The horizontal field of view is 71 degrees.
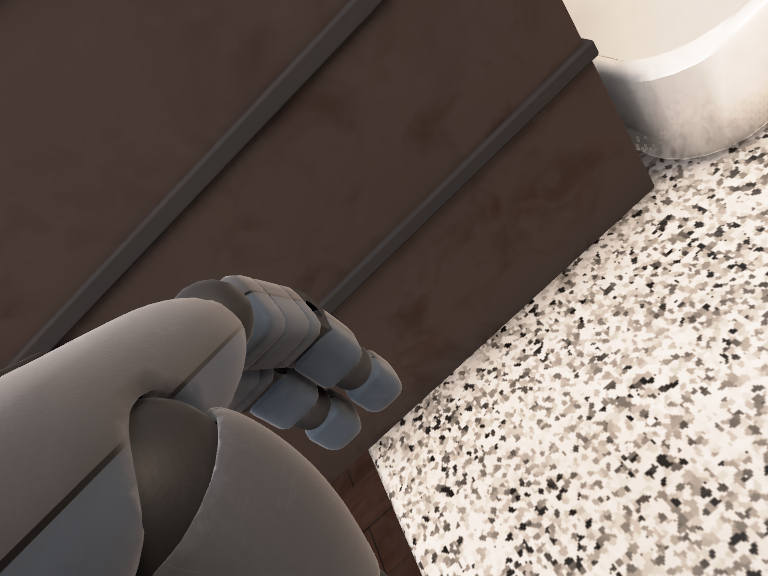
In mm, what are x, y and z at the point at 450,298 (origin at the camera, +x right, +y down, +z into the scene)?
(50, 8, 408)

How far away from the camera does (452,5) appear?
30.2 centimetres

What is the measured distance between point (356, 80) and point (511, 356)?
0.778ft

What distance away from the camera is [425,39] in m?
0.306

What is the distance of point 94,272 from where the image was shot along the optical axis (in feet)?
1.010

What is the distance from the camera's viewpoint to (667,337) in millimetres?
353

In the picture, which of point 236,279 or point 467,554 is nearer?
point 236,279

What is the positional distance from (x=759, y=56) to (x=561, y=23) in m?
0.142

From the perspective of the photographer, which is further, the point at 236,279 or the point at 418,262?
the point at 418,262

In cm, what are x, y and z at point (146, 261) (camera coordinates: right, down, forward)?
(-13.8, -1.5, 31.5)

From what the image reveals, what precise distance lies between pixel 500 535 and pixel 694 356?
167 millimetres

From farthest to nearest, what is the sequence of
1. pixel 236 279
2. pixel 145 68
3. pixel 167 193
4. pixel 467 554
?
pixel 467 554 > pixel 167 193 > pixel 145 68 > pixel 236 279

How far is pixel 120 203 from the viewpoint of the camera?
294 mm

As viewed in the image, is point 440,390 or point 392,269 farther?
point 440,390

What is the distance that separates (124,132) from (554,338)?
0.314 meters

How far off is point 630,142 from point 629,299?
11.4 centimetres

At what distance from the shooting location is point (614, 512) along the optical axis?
0.315 meters

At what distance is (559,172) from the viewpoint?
0.385 m

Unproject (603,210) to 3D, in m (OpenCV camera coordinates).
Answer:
(0.169, -0.060, 0.417)

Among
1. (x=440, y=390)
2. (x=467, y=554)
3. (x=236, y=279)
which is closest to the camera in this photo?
(x=236, y=279)

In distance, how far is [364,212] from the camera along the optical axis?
1.140ft

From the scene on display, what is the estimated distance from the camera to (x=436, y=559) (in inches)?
14.53

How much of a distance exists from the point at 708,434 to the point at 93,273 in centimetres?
36.1
